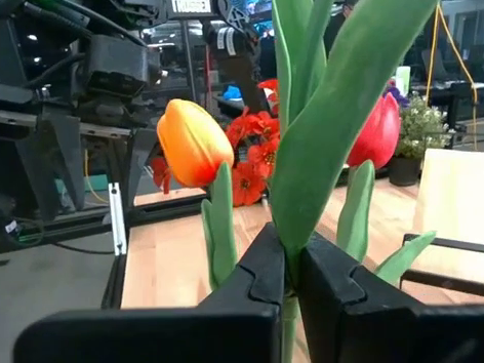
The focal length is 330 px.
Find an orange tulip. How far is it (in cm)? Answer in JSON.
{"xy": [195, 143], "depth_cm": 16.1}
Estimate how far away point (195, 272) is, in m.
0.561
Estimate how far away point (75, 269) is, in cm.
200.2
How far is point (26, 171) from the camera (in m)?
2.487
